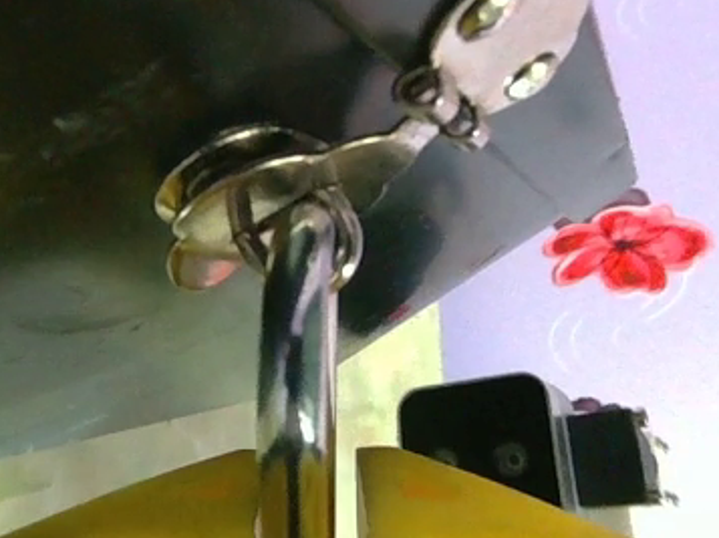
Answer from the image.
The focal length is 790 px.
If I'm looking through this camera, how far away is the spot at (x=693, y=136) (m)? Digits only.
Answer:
0.631
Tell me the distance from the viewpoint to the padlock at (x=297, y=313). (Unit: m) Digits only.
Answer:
0.061
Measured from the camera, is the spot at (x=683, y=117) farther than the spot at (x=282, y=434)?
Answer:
Yes
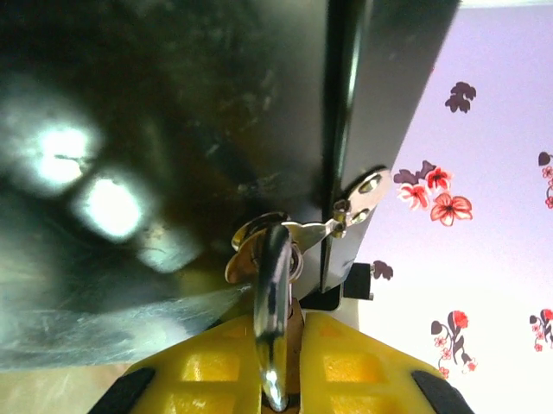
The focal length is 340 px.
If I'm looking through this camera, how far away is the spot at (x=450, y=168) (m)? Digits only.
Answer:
0.592
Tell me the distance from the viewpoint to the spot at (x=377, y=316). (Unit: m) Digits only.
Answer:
0.588
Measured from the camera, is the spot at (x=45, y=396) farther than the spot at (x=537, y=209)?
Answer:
No
